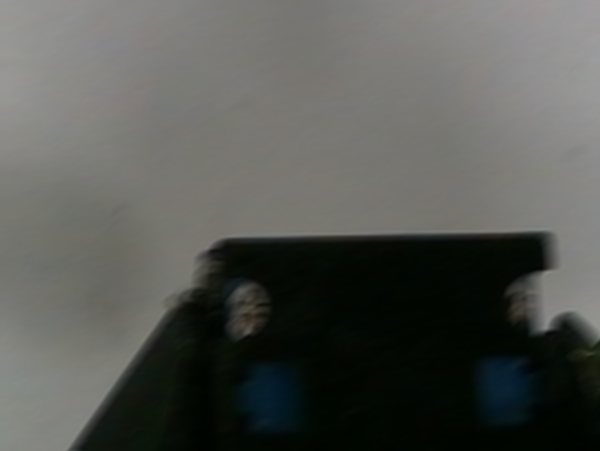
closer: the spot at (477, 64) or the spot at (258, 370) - The spot at (258, 370)
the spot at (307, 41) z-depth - 0.230 m
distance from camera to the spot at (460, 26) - 0.233 m
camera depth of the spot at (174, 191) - 0.218 m
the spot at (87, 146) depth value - 0.219 m
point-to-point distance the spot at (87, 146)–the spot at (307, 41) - 0.060 m
